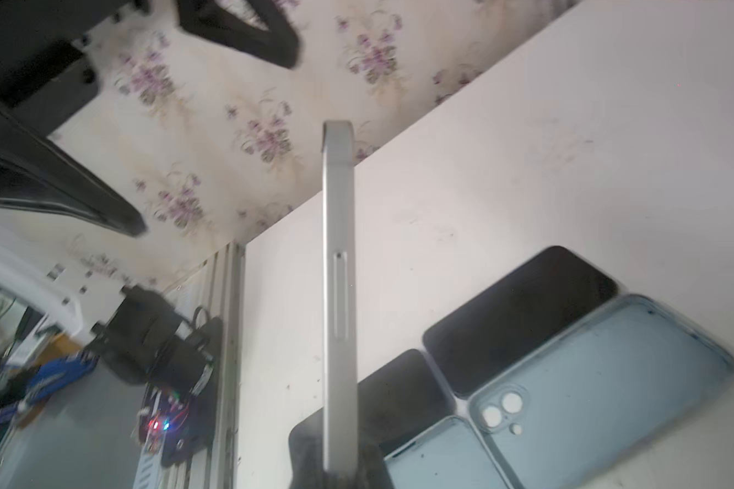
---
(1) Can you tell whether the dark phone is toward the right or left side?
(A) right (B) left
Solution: A
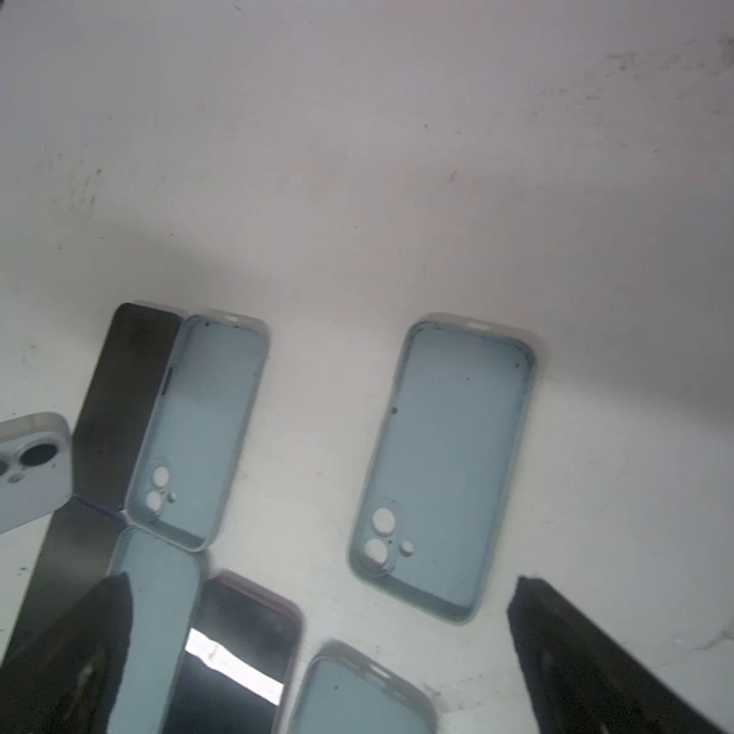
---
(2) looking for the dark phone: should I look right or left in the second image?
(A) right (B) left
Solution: B
